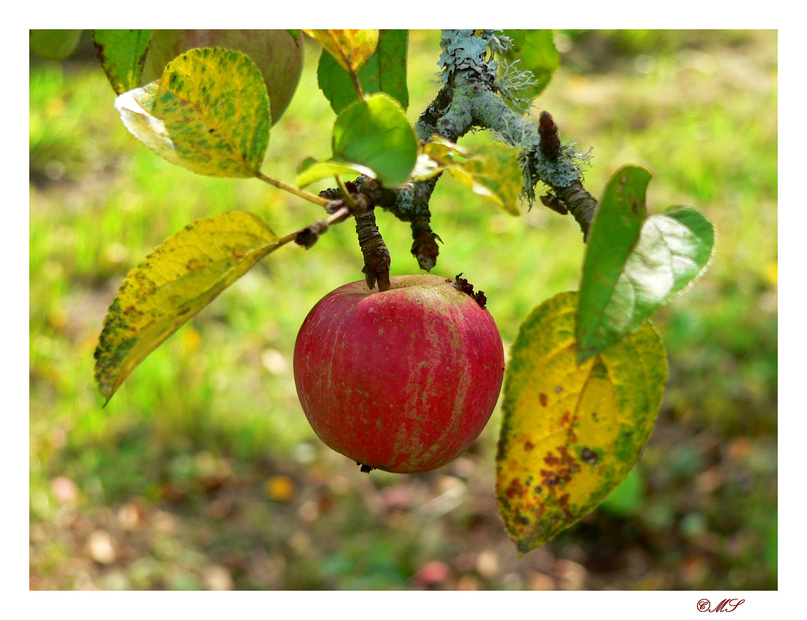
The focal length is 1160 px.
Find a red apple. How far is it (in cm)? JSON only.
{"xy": [399, 372], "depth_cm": 38.2}
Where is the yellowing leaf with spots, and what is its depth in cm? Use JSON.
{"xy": [571, 421], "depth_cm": 37.7}
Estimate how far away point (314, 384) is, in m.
0.397
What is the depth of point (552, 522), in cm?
37.4
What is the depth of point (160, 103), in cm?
36.8
